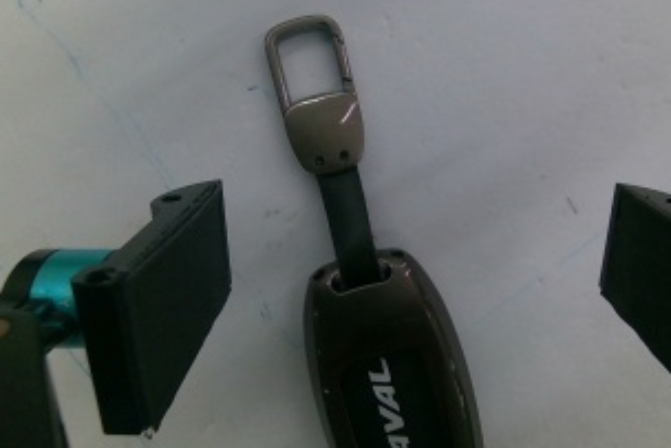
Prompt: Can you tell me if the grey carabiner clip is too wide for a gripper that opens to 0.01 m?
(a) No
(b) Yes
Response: b

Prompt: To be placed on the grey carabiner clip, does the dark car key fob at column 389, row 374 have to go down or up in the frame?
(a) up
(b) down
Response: a

